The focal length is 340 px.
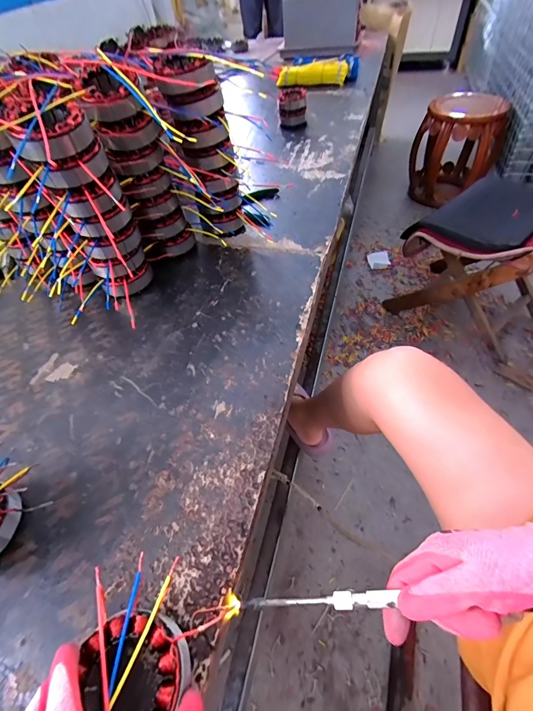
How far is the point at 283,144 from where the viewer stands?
970 millimetres

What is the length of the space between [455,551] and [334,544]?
2.081 feet

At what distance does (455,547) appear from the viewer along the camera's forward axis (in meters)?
0.256

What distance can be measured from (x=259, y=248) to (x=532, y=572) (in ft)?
1.876

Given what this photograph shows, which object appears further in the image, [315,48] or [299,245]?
[315,48]

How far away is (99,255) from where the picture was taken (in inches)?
20.29

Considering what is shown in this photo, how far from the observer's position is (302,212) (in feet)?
2.336

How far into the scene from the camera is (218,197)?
640 mm

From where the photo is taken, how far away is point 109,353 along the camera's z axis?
0.512 meters

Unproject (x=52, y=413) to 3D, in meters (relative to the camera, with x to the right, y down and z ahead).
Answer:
(-0.281, 0.077, 0.449)

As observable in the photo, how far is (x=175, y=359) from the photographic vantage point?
49.1 cm

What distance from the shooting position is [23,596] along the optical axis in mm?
319

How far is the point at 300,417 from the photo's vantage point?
2.443ft

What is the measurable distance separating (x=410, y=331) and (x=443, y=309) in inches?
6.95

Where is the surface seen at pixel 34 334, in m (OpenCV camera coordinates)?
(-0.377, -0.033, 0.555)

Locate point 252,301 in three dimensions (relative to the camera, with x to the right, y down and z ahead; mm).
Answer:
(-23, -88, 552)

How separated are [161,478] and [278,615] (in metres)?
0.582

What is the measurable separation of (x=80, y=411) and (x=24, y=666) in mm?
252

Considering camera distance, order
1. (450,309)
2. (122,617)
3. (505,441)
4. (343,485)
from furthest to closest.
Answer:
(450,309), (343,485), (505,441), (122,617)

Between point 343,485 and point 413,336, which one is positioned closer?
point 343,485

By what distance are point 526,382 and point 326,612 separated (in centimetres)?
82.9

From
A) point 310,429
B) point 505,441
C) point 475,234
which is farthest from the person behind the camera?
point 475,234
